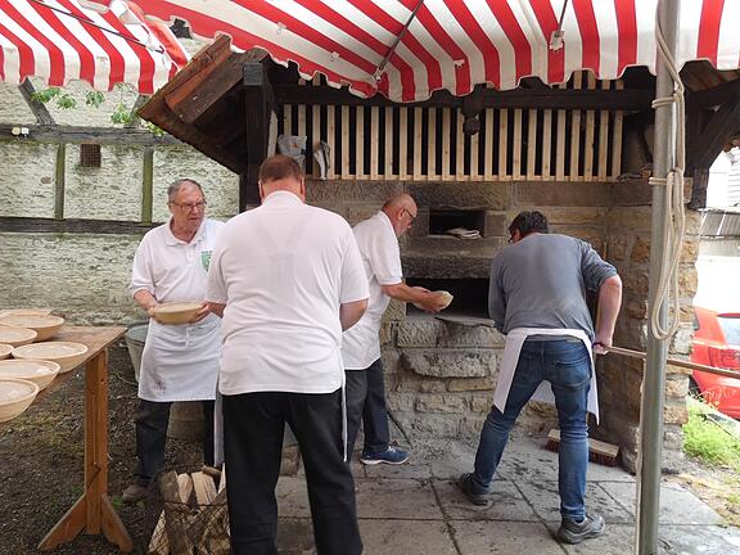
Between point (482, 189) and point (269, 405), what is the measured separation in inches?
109

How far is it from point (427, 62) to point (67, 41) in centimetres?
193

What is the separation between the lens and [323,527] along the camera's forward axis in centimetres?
244

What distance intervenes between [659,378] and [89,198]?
305 inches

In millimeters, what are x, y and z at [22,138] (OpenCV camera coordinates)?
(-4501, -1805, 7666)

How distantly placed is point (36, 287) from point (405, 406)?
5.75 meters

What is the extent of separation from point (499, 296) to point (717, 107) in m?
1.82

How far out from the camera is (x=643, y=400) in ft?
6.06

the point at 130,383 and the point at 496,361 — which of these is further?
the point at 130,383

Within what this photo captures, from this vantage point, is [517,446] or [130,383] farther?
[130,383]

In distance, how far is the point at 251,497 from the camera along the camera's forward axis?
2445 millimetres

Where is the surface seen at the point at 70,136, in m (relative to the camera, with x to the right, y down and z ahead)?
(-3.96, -1.86, 7.84)

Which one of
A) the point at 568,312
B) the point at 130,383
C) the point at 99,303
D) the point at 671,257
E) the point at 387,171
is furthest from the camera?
the point at 99,303

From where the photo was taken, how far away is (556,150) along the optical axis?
4307 mm

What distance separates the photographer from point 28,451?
438 cm

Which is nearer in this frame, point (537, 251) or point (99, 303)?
point (537, 251)

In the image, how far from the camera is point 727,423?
588cm

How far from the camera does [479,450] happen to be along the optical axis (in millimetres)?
3638

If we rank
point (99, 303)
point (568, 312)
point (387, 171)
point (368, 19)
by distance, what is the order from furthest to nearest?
point (99, 303) → point (387, 171) → point (568, 312) → point (368, 19)

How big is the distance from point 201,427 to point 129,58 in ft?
8.72

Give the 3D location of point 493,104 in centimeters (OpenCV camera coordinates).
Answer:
(81, -114, 407)

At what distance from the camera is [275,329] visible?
2.34 metres

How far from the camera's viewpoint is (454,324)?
4.59m
